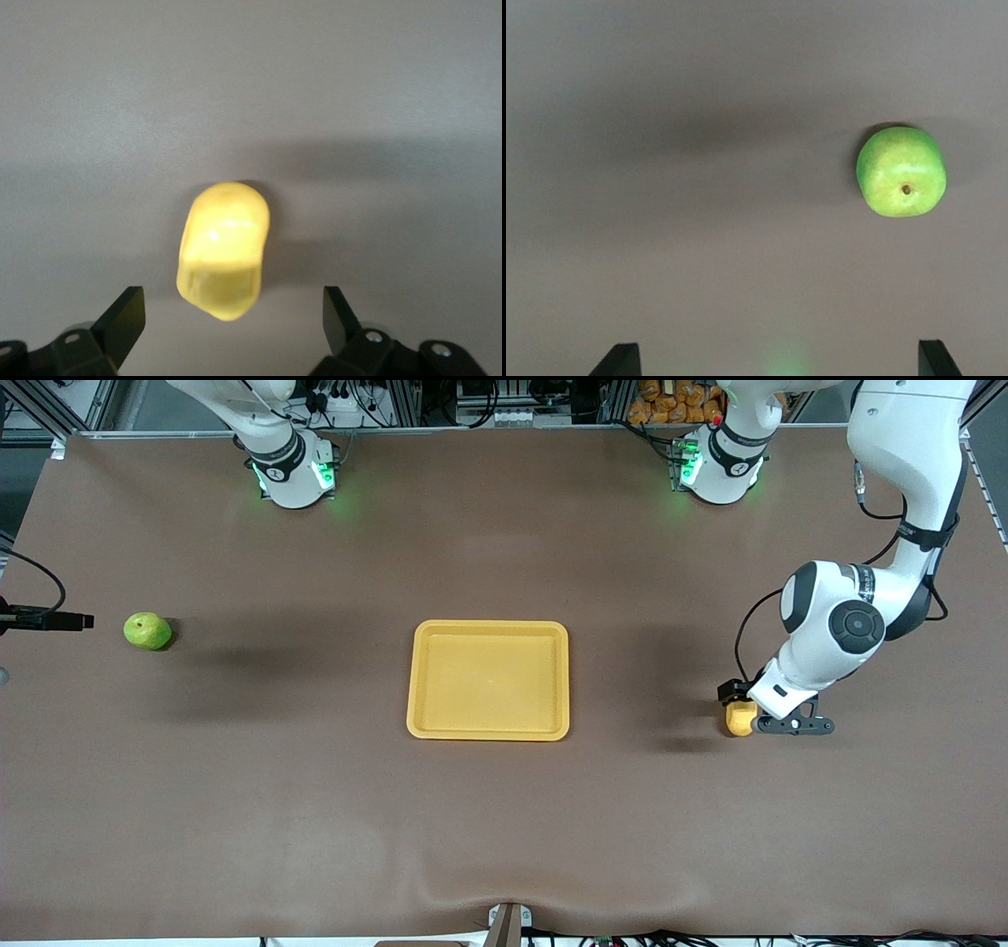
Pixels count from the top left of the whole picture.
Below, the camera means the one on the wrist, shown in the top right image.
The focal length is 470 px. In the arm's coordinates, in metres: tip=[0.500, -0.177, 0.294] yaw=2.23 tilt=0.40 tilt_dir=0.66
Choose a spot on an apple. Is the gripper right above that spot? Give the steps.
Apple: at (902, 171)
Where the gripper would land: (795, 79)
Offset right in the image ≈ 0.092 m
Offset up in the image ≈ -0.062 m
Image right, in the arm's axes = (cos(yaw), sin(yaw)) = (cos(2.23), sin(2.23)) = (-0.612, 0.790)
Image up, in the arm's axes = (-sin(yaw), cos(yaw)) = (-0.790, -0.612)
Move = offset right × image right + offset up × image up = 0.092 × (-0.612, 0.790) + (-0.062) × (-0.790, -0.612) = (-0.007, 0.111) m
Goal = tip + move = (0.500, -0.177) + (-0.007, 0.111) = (0.493, -0.066) m
Distance to move = √((-0.007)² + 0.111²) = 0.111 m
Lined up (within 0.02 m)? 0.111 ≥ 0.02, so no
